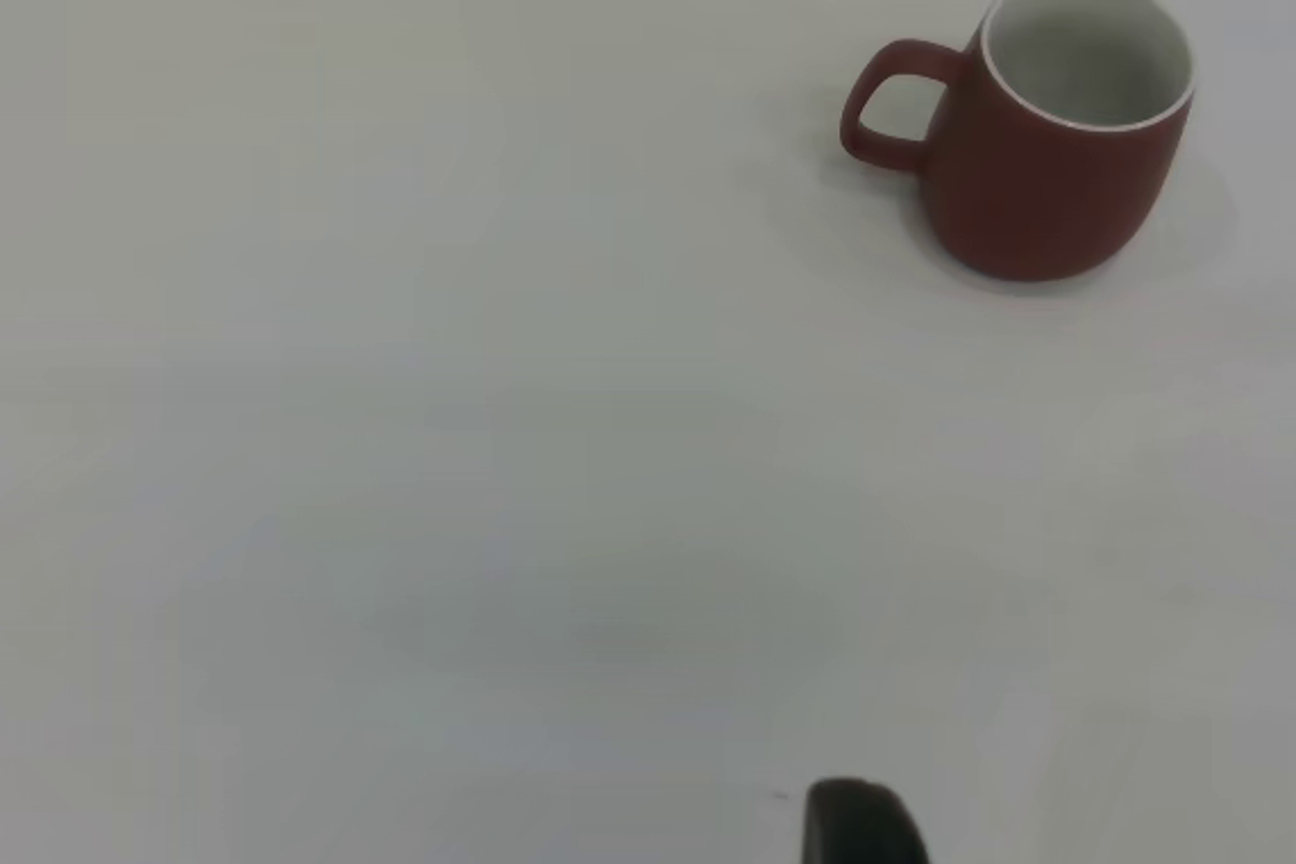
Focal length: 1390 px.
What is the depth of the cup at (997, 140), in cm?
53.8
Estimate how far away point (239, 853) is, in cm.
46.9
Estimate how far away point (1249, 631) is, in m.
0.509
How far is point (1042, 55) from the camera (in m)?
0.540
